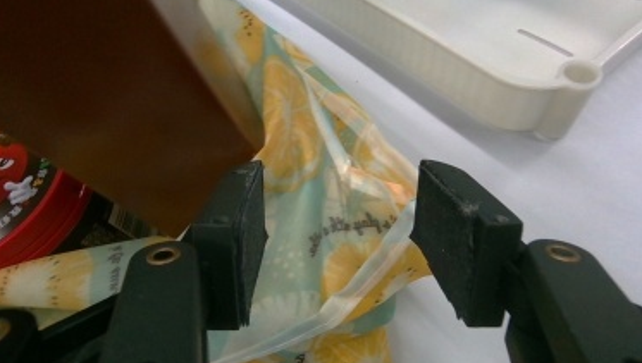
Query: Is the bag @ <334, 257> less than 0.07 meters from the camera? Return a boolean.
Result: false
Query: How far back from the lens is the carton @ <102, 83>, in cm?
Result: about 8.7 centimeters
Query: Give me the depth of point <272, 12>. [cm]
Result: about 28.7 centimeters
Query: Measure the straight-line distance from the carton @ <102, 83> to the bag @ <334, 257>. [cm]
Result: about 8.7 centimeters
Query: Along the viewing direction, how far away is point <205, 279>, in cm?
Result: about 6.8 centimeters
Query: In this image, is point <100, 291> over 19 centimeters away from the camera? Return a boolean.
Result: false
